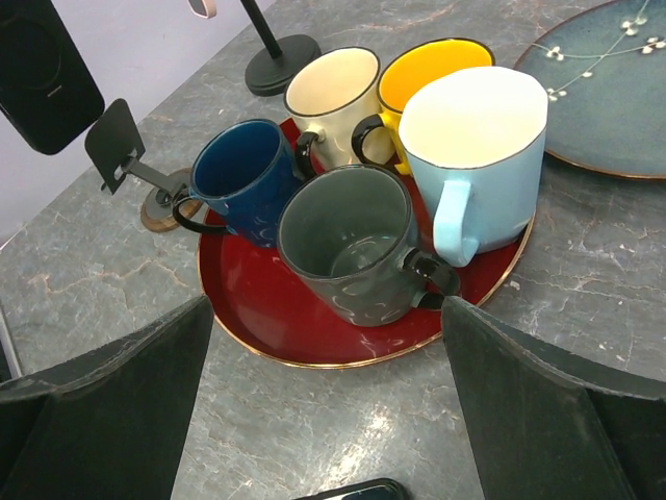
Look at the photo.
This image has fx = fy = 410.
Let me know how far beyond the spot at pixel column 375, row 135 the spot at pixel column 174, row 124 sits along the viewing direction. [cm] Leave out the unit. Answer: 27
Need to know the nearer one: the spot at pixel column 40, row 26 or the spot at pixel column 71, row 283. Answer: spot at pixel column 40, row 26
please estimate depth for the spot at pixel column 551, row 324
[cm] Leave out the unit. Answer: 27
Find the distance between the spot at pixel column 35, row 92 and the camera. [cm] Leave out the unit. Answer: 29
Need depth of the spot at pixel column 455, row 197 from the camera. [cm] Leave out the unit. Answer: 22
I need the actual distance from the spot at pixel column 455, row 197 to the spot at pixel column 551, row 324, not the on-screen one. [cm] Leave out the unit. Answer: 12
